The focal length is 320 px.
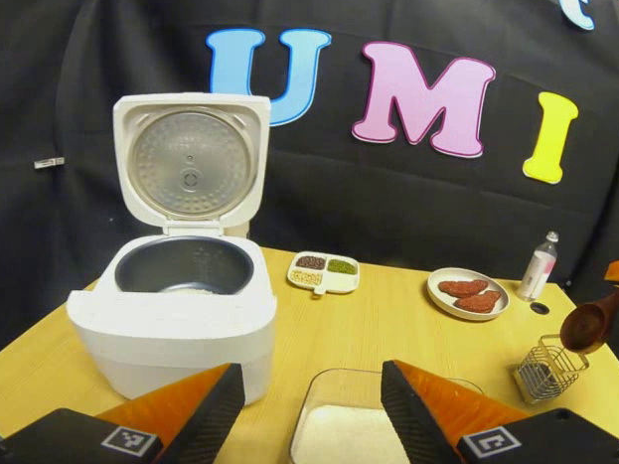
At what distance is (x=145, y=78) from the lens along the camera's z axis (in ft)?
2.35

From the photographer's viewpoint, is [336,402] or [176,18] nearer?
[336,402]

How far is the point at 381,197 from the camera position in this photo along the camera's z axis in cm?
81.4

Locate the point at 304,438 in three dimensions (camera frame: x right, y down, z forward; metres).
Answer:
(-0.005, 0.280, 0.304)

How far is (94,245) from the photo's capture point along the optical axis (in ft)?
2.95

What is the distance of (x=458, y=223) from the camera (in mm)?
813

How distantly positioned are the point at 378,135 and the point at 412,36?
320 mm

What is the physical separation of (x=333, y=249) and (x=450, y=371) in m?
0.52

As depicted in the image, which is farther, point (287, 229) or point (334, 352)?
point (287, 229)

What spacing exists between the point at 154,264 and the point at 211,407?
0.43 meters

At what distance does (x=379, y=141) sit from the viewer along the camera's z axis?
29.79 inches

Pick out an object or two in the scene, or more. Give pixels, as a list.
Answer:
- chopstick holder (548, 366)

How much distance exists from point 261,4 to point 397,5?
0.35 m

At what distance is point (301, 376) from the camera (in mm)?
426

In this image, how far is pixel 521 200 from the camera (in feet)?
2.50

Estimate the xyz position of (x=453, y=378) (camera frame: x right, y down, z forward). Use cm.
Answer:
(23.5, 27.2, 43.0)

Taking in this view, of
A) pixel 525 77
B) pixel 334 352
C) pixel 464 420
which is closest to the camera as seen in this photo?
pixel 464 420

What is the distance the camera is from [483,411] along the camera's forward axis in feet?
0.28
